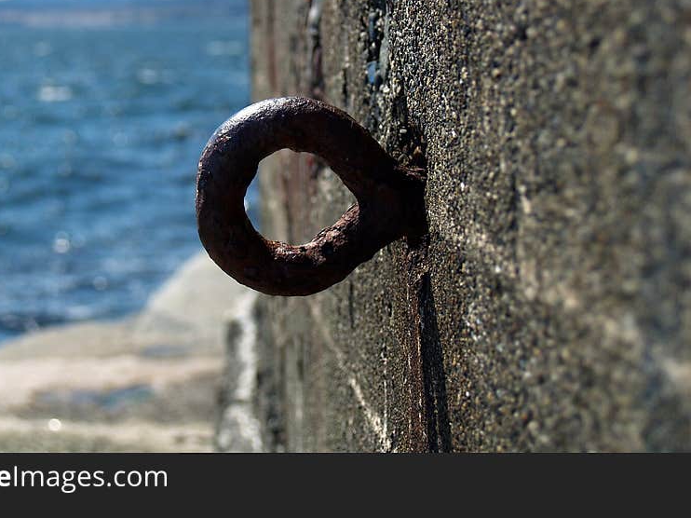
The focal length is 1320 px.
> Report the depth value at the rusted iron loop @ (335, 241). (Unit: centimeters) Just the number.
56.3
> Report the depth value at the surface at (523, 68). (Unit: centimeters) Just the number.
43.6
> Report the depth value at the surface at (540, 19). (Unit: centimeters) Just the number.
42.4
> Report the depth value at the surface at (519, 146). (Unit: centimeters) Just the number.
44.1
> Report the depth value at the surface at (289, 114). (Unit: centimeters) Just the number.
54.1
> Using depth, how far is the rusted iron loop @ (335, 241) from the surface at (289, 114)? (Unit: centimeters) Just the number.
6.1
